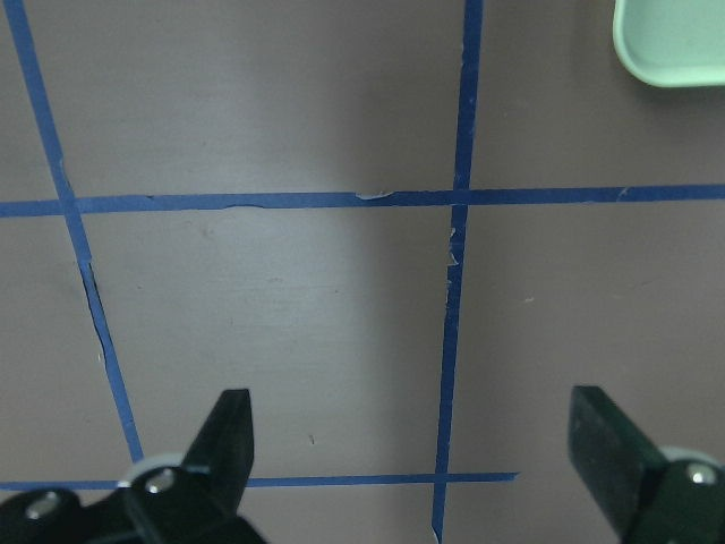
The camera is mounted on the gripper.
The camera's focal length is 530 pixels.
From the viewpoint of this photo, the spot at pixel [477, 498] is 43.7 cm away.
Looking through the camera, the spot at pixel [438, 50] is about 28.7 cm away.
Measured point to point, the spot at pixel [438, 50] and the spot at pixel [461, 373] are 21.7 cm apart.
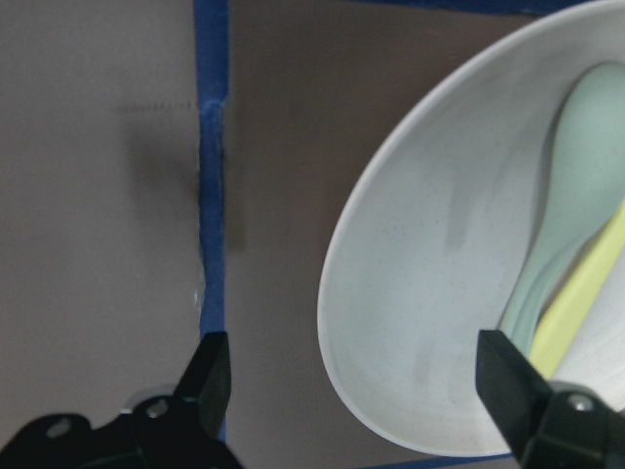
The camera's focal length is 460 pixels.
From the viewpoint of this photo, the spot at pixel [456, 317] is 20.8 cm away.
Looking through the camera, the spot at pixel [443, 48] is about 15.1 cm away.
Measured point to point, the spot at pixel [298, 432] and the spot at pixel [136, 90] are 17.3 cm apart.
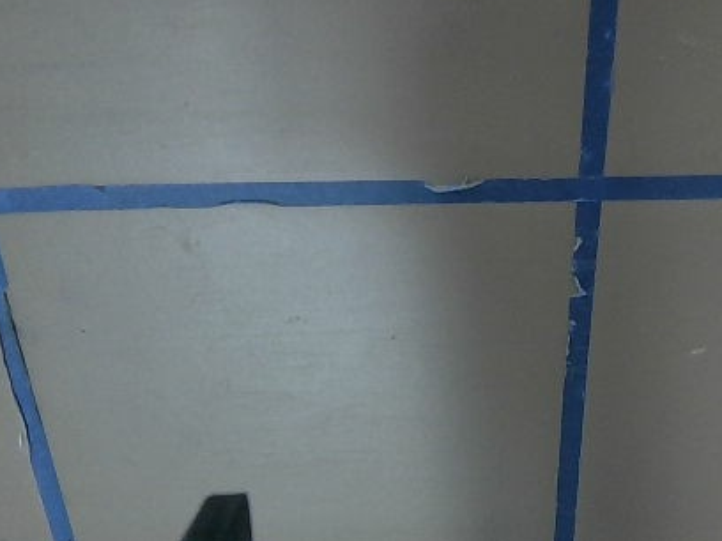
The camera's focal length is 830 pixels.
From the viewpoint of this photo, the spot at pixel [18, 365] is 36.4 cm away.
Looking through the camera, the spot at pixel [308, 430] is about 36.6 cm away.
Measured point to point, the spot at pixel [308, 430] and the spot at pixel [455, 126] are 14.9 cm apart.
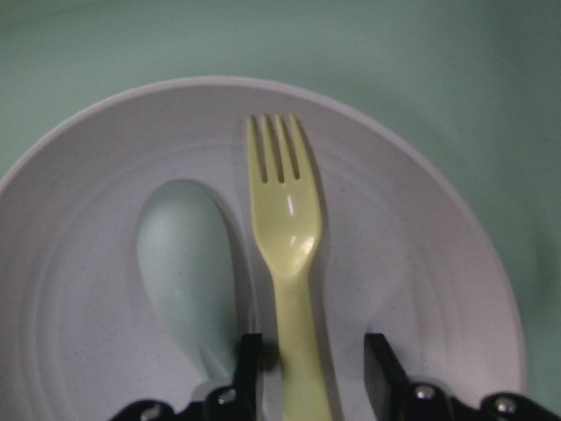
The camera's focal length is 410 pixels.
From the viewpoint of this photo, the spot at pixel [391, 347] is 15.2 cm away.
Looking through the camera, the spot at pixel [382, 367] is about 13.0 cm away.
Measured point to point, the spot at pixel [343, 341] and the spot at pixel [391, 347] are 1.8 cm apart.
